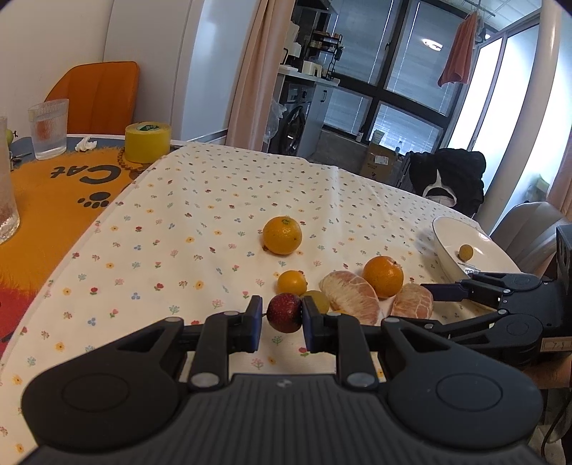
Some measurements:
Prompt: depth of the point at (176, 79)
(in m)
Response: The camera is 0.730 m from the point at (176, 79).

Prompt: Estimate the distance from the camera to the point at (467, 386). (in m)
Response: Around 0.047 m.

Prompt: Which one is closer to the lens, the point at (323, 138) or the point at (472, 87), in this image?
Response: I'd say the point at (472, 87).

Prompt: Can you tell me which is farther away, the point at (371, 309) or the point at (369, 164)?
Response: My answer is the point at (369, 164).

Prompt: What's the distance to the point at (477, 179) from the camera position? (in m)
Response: Close to 1.037 m.

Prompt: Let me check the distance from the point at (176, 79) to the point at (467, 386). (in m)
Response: That's roughly 0.980 m.

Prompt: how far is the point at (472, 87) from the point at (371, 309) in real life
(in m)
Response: Roughly 2.663 m in a straight line.

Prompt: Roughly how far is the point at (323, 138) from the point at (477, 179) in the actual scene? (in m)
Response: 1.940 m or so.

